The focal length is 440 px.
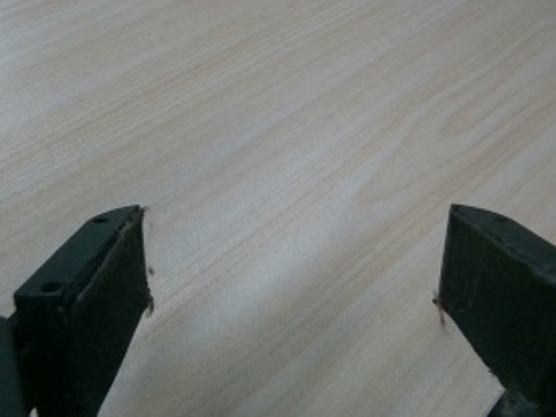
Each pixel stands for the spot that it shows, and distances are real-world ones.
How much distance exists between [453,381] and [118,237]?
0.331 feet

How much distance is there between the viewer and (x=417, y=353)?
0.129 metres

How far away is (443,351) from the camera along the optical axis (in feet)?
0.428

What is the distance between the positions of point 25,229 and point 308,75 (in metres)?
0.118

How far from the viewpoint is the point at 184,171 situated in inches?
5.80

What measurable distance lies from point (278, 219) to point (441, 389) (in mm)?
68

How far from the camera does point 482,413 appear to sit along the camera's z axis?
123mm

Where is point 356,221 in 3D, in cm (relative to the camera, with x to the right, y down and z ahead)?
(2.6, 0.4, 14.8)

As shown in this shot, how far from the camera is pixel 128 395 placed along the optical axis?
4.38 inches

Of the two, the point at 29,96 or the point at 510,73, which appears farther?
the point at 510,73

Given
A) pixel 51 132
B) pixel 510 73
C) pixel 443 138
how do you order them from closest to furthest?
pixel 51 132 → pixel 443 138 → pixel 510 73

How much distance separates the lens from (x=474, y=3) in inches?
8.78

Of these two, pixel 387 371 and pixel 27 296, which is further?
pixel 387 371

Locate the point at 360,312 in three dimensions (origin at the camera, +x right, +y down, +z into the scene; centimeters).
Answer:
(2.4, 3.1, 13.2)

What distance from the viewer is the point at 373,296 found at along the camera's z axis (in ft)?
0.444

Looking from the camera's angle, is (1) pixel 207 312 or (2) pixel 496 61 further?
(2) pixel 496 61

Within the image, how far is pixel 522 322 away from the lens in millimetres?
75

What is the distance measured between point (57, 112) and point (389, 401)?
0.465ft

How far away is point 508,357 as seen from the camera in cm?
8.0

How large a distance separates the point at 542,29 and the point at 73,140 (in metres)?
0.224

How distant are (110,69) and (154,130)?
35 millimetres

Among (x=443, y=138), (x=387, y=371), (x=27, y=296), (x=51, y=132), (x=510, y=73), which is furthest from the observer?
(x=510, y=73)

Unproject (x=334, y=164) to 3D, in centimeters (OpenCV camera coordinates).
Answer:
(2.0, -1.6, 15.8)
